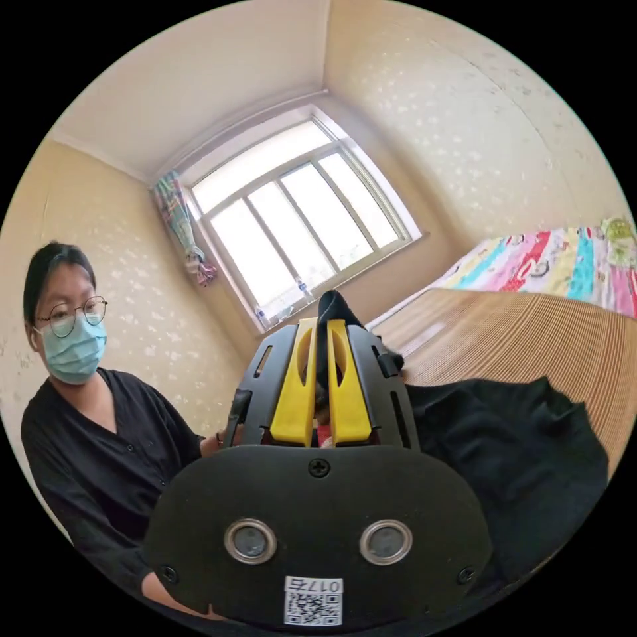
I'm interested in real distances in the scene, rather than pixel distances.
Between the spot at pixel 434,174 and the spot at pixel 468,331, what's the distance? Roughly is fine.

about 1.7 m

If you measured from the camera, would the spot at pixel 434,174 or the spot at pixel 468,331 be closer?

the spot at pixel 468,331

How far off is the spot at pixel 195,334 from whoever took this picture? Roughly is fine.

about 1.5 m

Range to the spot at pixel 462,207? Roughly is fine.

about 1.2 m

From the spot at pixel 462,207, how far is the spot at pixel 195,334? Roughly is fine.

about 2.8 m

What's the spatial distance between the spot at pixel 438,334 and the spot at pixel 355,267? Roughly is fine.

about 1.3 m

